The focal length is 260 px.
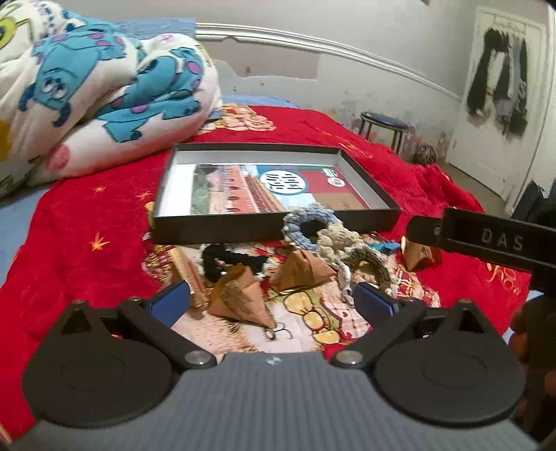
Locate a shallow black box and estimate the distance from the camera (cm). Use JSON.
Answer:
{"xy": [222, 228], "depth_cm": 28.3}

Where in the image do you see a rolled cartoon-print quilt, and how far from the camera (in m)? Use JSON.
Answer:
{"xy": [87, 86], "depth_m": 0.322}

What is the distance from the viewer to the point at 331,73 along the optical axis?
1388 mm

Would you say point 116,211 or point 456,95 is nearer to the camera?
point 116,211

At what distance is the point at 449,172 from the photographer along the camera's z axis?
2269 millimetres

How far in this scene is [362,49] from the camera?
136.5 cm

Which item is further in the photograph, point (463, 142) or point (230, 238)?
point (463, 142)

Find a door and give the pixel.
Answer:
(500, 104)

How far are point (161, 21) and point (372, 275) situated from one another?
130.2 cm

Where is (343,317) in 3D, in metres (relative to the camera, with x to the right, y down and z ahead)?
(0.065, 0.091, 0.224)

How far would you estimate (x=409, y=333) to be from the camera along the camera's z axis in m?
0.07

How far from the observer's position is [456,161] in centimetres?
244.6

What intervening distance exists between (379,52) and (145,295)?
1943 mm

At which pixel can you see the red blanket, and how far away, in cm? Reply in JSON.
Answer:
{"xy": [87, 221], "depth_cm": 27.3}

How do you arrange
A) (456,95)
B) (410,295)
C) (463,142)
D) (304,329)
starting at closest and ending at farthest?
(304,329) < (410,295) < (456,95) < (463,142)

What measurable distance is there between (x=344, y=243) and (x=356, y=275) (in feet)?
0.13

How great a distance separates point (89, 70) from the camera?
31.5cm

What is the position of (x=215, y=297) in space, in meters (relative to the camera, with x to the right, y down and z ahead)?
(-0.052, 0.068, 0.217)

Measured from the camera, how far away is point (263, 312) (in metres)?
0.21

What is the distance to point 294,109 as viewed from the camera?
903 mm

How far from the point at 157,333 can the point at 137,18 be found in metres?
1.34

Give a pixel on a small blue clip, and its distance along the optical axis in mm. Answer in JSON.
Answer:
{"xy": [386, 247], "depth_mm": 305}

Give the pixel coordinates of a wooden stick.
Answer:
[189, 274]
